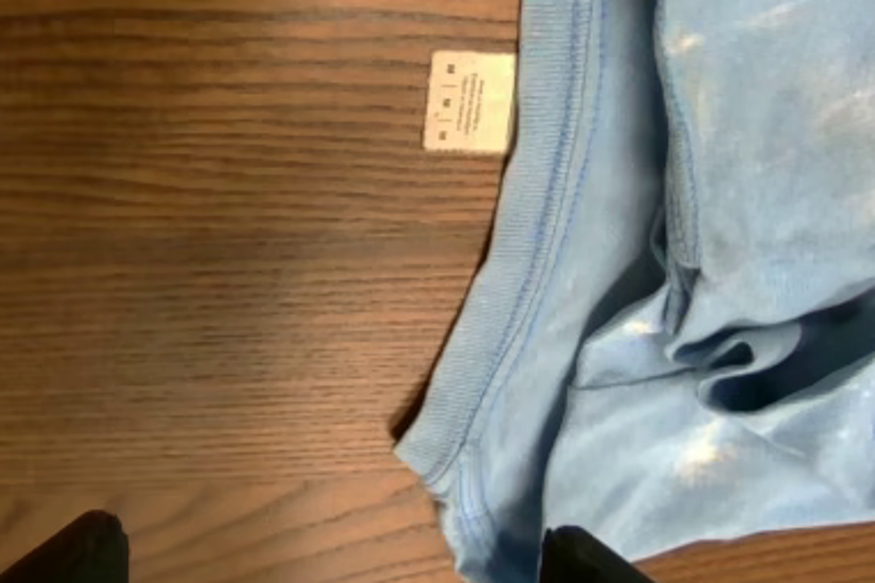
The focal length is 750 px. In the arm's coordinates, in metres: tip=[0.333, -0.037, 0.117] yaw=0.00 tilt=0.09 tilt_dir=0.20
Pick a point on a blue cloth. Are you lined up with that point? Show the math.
Blue cloth: at (756, 354)
Going straight down, the gripper lands at: (298, 217)
Gap right in the picture ≈ 0.145 m
Gap up in the picture ≈ -0.049 m
Picture right, in the arm's axes = (cos(yaw), sin(yaw)) = (cos(0.00), sin(0.00)) = (1.000, 0.000)
Picture up, in the arm's axes = (-sin(yaw), cos(yaw)) = (0.000, 1.000)
Move = gap right · picture right + gap up · picture up = 0.145 · (1.000, 0.000) + (-0.049) · (0.000, 1.000) = (0.145, -0.049) m
New position = tip + move = (0.333, -0.037) + (0.145, -0.049) = (0.478, -0.086) m
Length of the move = √(0.145² + (-0.049)²) = 0.153 m
Lined up (within 0.02 m)? 0.153 ≥ 0.02, so no
